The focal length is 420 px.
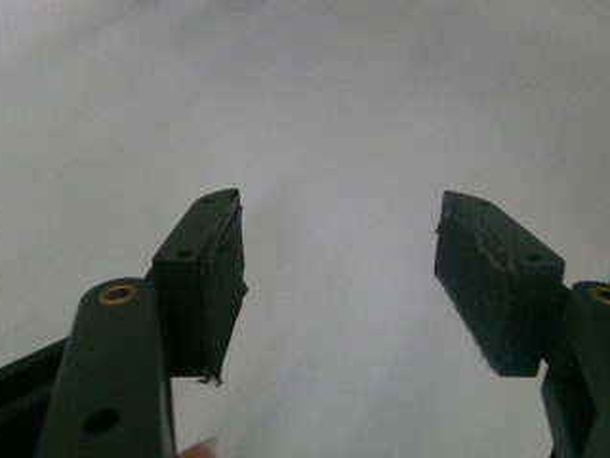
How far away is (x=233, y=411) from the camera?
0.164 meters

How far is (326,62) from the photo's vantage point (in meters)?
0.242

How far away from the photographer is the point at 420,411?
176mm

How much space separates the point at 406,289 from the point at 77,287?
0.475 feet

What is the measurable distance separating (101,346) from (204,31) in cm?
21.6

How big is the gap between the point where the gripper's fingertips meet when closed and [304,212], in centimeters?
9.6

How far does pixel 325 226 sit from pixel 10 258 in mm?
135

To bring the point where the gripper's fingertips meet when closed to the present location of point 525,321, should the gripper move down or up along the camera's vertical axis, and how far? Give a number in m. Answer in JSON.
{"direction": "down", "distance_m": 0.022}

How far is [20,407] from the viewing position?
66 mm

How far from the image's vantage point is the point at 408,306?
0.636 ft

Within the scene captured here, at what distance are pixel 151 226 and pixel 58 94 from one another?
0.085 meters

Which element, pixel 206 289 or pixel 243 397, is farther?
pixel 243 397

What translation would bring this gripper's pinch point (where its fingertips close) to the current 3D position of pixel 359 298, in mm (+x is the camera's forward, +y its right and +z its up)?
(84, 18, -37)

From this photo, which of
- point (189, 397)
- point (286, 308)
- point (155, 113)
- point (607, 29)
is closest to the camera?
point (189, 397)

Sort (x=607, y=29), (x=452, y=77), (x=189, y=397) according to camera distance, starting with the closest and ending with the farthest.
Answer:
(x=189, y=397) < (x=452, y=77) < (x=607, y=29)

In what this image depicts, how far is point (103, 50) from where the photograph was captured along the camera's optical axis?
8.61 inches

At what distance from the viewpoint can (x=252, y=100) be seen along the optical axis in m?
0.223

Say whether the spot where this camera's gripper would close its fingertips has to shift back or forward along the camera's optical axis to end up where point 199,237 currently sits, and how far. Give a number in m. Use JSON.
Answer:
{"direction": "back", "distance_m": 0.023}

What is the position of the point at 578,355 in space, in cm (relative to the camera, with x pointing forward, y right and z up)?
(6.5, 4.4, -2.0)

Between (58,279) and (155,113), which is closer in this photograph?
(58,279)

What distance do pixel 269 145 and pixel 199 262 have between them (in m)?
0.145

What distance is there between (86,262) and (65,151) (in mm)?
56

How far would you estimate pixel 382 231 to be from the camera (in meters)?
0.206

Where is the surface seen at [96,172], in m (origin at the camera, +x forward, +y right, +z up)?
(0.193, -0.096, 0.026)

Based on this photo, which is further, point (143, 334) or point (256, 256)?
point (256, 256)

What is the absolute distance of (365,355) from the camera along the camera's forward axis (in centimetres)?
18.1

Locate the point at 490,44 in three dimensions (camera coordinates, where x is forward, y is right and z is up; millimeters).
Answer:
(273, 125, 123)
